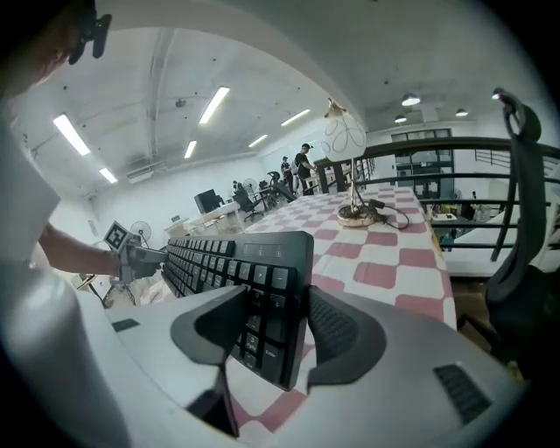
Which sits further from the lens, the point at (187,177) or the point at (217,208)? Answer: The point at (187,177).
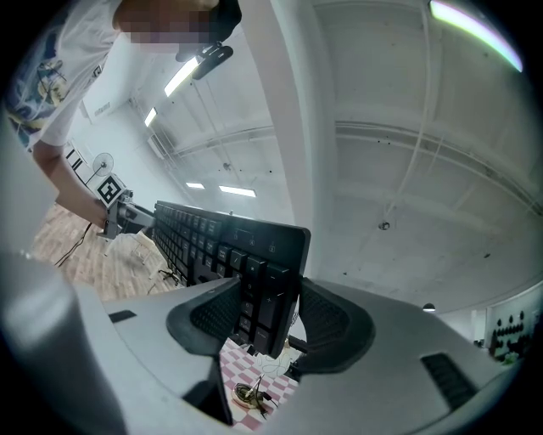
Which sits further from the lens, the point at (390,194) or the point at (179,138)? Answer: The point at (179,138).
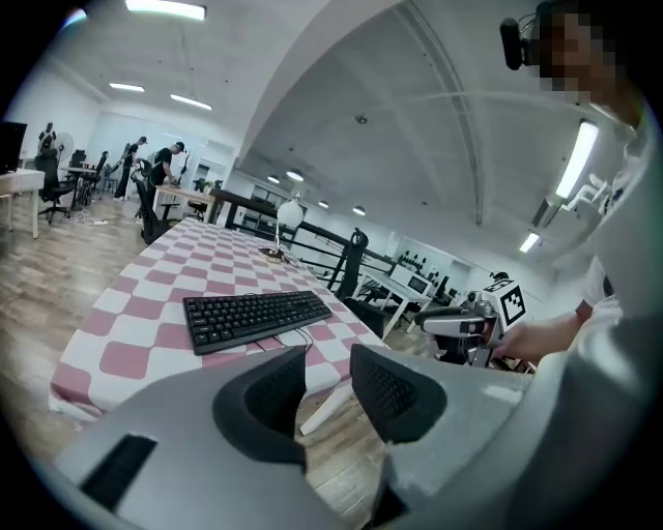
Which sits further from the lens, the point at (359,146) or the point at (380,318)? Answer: The point at (359,146).
